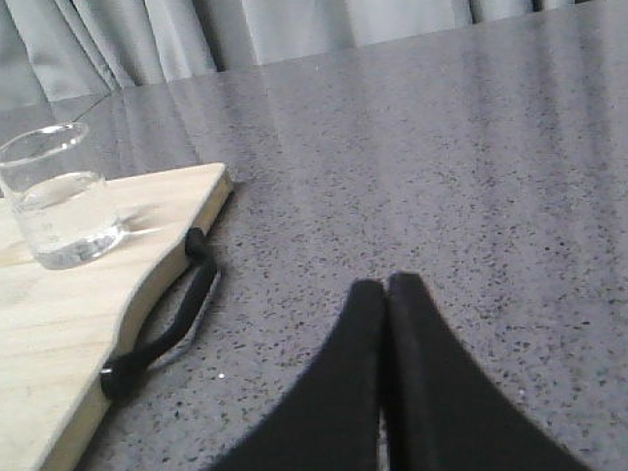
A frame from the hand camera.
Sideways distance, fingertips to the black strap handle seen at (123, 373)? 4.0 inches to the left
Ignoring left-right and up-down, how far ahead of the fingers along the tool axis is the black strap handle seen at (123, 373)? Around 4.1 inches
in gripper frame, up/down to the black strap handle seen at (123, 373)? 3.8 inches down
